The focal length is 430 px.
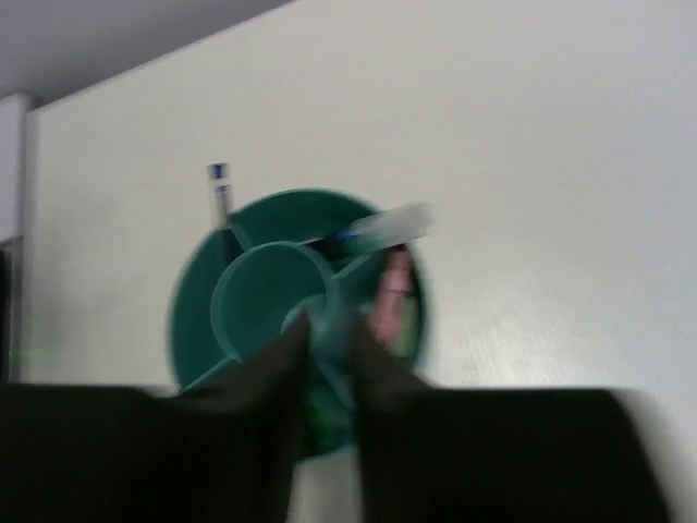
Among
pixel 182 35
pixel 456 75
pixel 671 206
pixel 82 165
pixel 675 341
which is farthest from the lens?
pixel 182 35

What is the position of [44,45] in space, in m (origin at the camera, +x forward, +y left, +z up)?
(0.452, 0.327, 0.239)

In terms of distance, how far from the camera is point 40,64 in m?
0.47

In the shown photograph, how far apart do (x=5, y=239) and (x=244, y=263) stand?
1.158 feet

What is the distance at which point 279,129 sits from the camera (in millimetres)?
393

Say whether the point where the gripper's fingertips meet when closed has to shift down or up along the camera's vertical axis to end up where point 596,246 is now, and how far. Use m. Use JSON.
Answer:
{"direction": "up", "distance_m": 0.032}

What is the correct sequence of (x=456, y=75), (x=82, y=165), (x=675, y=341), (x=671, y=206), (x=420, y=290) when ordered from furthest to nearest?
(x=82, y=165) > (x=456, y=75) > (x=671, y=206) > (x=675, y=341) > (x=420, y=290)

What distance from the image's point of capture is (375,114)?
0.37m

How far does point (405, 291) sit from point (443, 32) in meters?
0.28

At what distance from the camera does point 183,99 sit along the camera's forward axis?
432 millimetres

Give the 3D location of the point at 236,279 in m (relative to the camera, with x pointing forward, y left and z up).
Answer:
(0.225, 0.059, -0.006)

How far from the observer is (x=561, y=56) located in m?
0.35

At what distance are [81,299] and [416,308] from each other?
1.044ft

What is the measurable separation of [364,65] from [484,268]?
0.728 ft

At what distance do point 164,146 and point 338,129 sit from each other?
0.18 m

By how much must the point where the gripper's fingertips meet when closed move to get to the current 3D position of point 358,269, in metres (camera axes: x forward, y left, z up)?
(0.079, -0.012, 0.016)

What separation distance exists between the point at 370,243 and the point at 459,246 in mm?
122

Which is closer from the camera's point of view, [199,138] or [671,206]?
[671,206]

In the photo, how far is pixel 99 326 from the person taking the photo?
36.9cm

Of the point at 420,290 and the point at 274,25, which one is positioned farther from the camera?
the point at 274,25

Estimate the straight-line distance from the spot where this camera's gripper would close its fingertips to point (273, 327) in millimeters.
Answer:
122

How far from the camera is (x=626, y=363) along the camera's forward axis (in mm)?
271

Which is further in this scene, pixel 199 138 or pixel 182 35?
pixel 182 35

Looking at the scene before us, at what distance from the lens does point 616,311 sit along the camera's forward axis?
28.2cm

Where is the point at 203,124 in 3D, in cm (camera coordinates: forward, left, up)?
(41.5, 14.3, 14.0)

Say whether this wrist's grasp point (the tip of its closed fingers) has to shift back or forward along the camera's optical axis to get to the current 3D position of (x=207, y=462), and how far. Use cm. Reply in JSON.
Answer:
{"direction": "back", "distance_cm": 10.1}

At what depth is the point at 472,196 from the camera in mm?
330
